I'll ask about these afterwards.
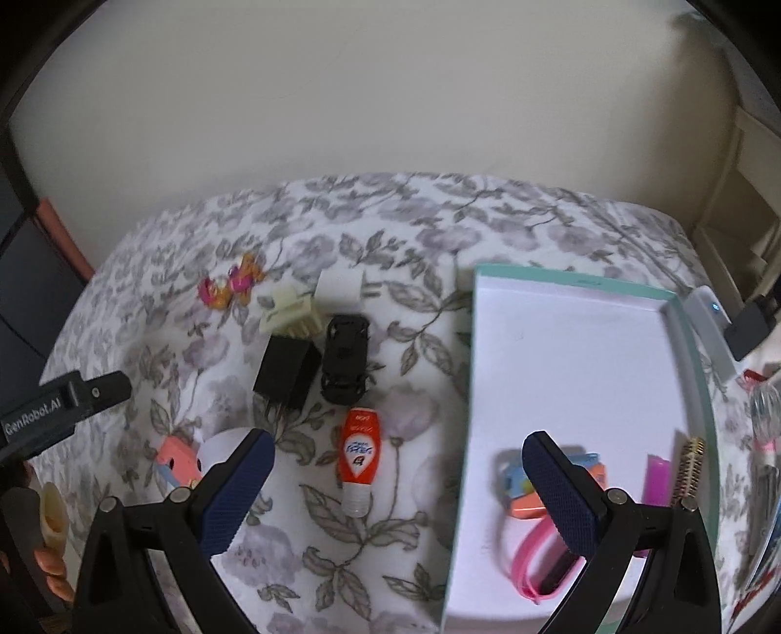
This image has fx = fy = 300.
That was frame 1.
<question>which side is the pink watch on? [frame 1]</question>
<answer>right</answer>
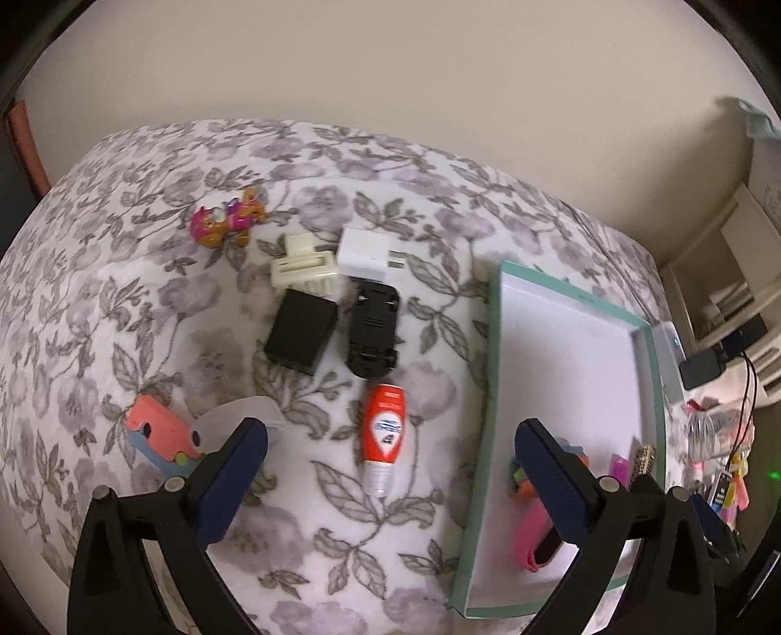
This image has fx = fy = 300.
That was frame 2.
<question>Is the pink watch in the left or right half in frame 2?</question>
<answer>right</answer>
